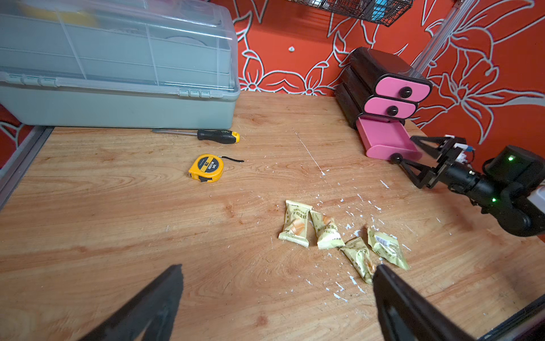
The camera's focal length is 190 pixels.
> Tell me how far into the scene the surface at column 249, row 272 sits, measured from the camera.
29.7 centimeters
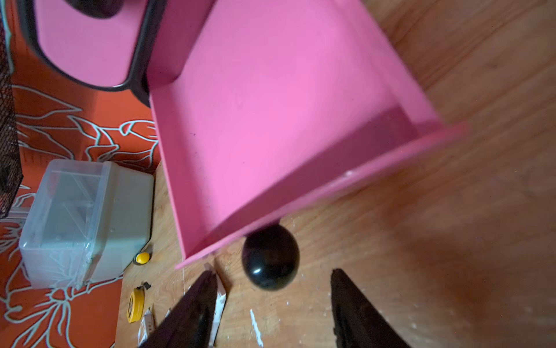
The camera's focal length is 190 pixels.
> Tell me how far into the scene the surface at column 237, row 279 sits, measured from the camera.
20.7 centimeters
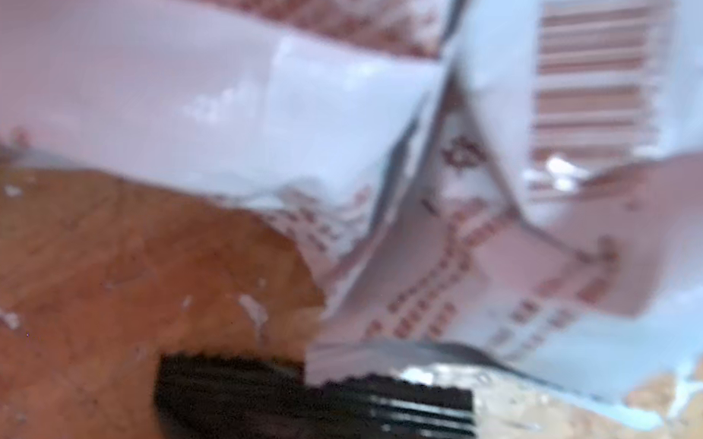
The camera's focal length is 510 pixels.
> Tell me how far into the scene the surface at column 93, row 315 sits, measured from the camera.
7.4 centimeters
